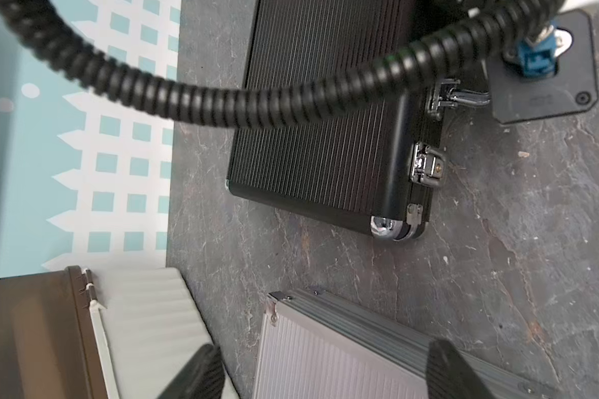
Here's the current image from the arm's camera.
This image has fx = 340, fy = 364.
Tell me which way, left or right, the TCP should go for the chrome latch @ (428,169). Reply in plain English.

Right for the chrome latch @ (428,169).

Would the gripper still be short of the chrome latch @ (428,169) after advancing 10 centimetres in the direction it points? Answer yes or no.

yes

